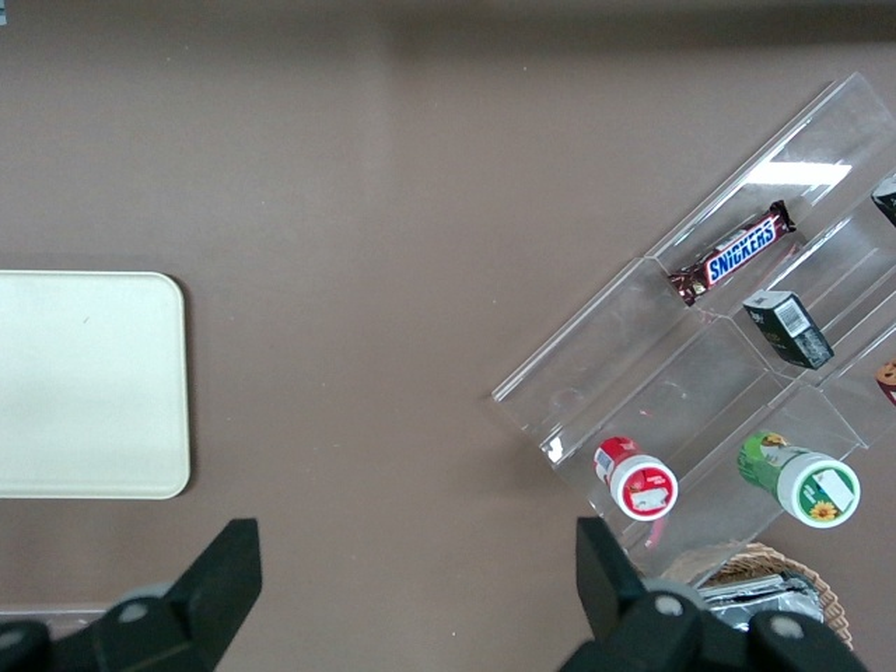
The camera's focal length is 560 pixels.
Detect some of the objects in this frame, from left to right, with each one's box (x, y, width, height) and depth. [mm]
1. red white plastic canister: [594, 437, 85, 84], 439 mm
2. brown candy bar: [668, 200, 129, 105], 551 mm
3. small black box: [743, 291, 91, 79], 472 mm

